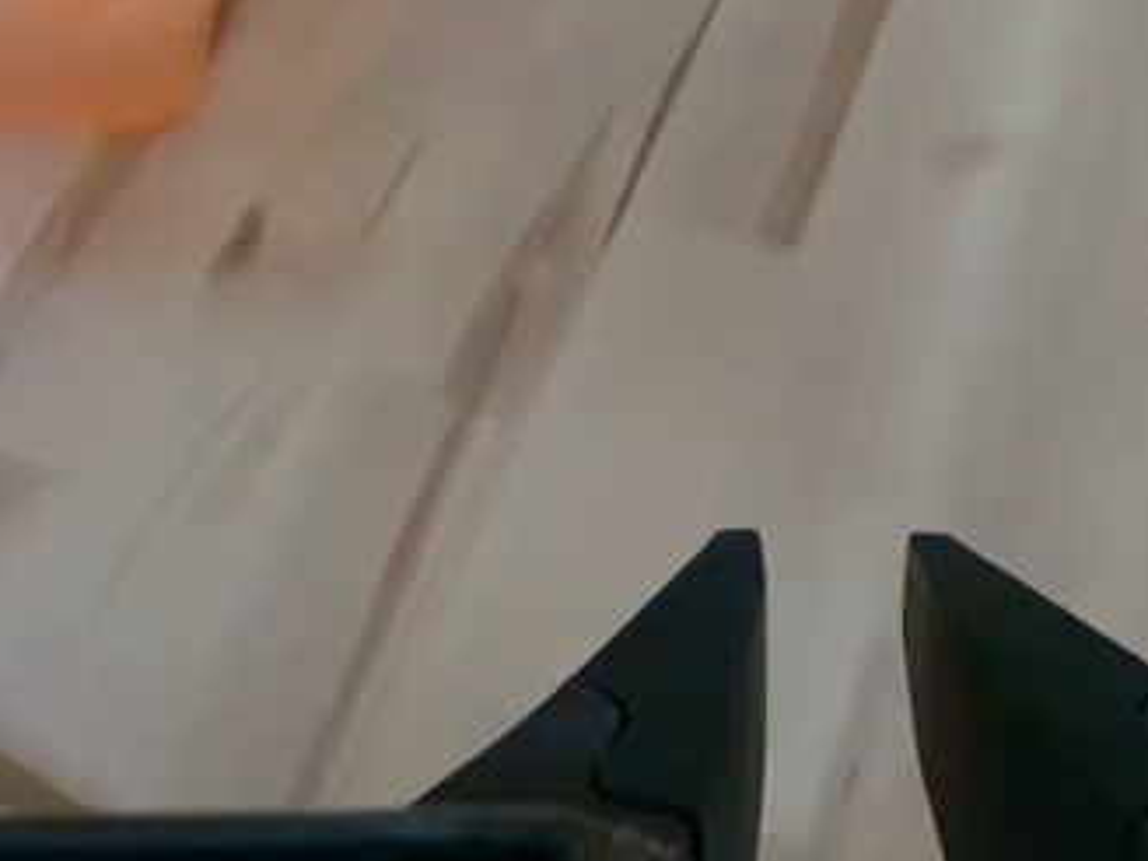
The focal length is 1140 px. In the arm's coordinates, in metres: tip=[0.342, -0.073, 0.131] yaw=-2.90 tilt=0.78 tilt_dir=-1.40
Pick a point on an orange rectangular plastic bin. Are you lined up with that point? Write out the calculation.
Orange rectangular plastic bin: at (61, 40)
Spot straight below the gripper: (743, 747)
Offset right in the image ≈ -0.157 m
Offset up in the image ≈ 0.149 m
Image right, in the arm's axes = (cos(yaw), sin(yaw)) = (cos(-2.90), sin(-2.90)) = (-0.971, -0.239)
Image up, in the arm's axes = (-sin(yaw), cos(yaw)) = (0.239, -0.971)
Move = offset right × image right + offset up × image up = -0.157 × (-0.971, -0.239) + 0.149 × (0.239, -0.971) = (0.188, -0.107) m
Goal = tip + move = (0.342, -0.073) + (0.188, -0.107) = (0.530, -0.180) m
Distance to move = √(0.188² + (-0.107)²) = 0.216 m
Lined up (within 0.02 m)? 0.216 ≥ 0.02, so no
